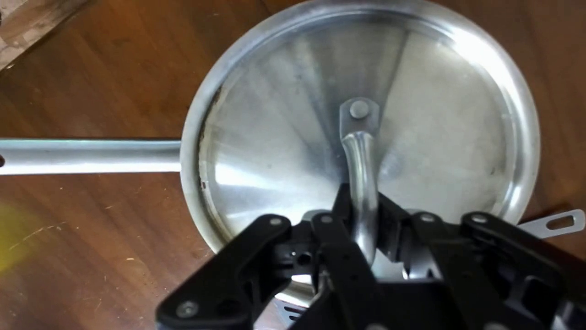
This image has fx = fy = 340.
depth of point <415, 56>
15.6 cm
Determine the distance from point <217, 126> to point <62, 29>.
20.4 cm
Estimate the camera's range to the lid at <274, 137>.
17.5 cm
